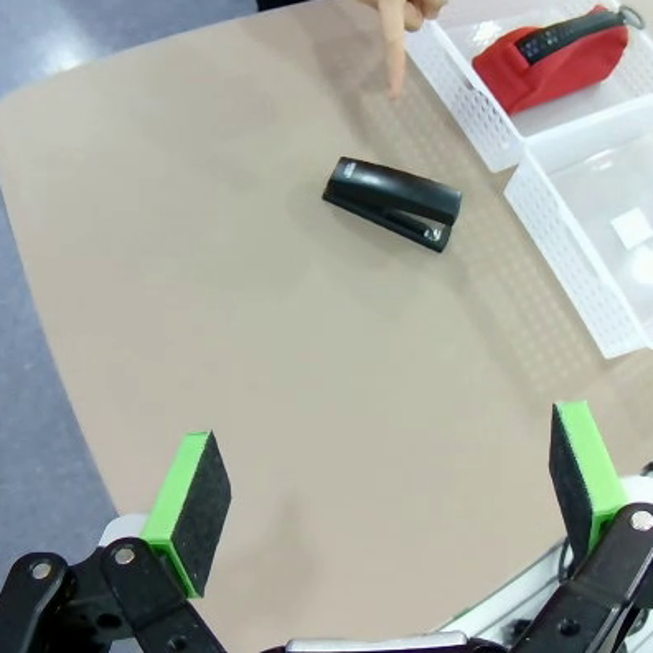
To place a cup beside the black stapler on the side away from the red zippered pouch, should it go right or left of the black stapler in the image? left
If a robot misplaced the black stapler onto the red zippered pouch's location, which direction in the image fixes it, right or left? left
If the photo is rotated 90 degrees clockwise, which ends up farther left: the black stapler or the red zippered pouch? the black stapler
